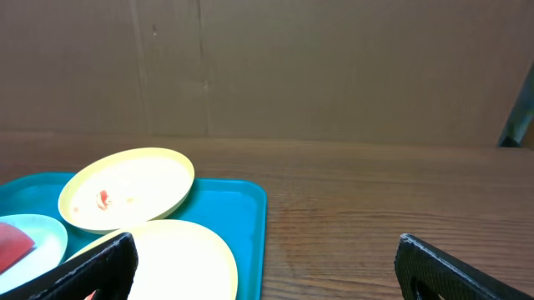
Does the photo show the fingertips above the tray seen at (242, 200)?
no
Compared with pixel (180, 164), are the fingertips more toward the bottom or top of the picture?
bottom
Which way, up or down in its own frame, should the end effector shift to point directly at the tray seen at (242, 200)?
down
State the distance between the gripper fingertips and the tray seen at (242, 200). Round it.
approx 13 in
